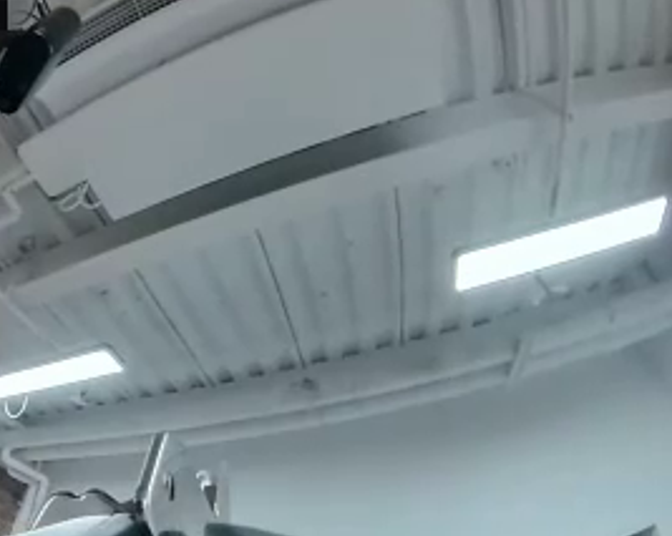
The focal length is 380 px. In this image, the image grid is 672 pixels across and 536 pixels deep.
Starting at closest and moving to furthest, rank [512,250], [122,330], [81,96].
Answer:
[81,96], [512,250], [122,330]

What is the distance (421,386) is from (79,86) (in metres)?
2.21

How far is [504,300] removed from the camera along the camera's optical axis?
265.0 cm

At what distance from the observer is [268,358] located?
2549 millimetres

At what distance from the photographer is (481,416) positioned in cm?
254.2

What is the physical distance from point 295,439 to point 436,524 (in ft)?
3.50

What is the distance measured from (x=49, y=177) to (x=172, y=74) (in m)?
0.61

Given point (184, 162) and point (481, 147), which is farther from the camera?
point (481, 147)

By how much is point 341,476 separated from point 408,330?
104.2 centimetres

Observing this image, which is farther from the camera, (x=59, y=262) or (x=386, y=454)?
(x=386, y=454)

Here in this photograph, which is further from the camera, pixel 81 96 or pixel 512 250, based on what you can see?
pixel 512 250

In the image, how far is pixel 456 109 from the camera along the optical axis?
170.8 centimetres

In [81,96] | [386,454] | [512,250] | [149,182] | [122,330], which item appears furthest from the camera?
[386,454]

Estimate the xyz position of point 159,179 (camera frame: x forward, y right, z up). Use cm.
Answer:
(129.0, -62.1, 34.5)

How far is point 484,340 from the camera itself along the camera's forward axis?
7.310ft

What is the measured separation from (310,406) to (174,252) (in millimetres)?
1133

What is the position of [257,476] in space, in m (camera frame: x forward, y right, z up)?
(2.373, -0.444, -1.432)

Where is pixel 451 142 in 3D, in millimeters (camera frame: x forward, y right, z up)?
(1533, 455, 471)

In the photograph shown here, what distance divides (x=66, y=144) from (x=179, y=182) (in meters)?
0.44

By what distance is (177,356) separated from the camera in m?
2.35

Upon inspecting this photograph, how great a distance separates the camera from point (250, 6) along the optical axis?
1.09 m

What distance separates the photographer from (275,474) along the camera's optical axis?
2380mm

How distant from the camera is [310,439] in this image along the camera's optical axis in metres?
2.54
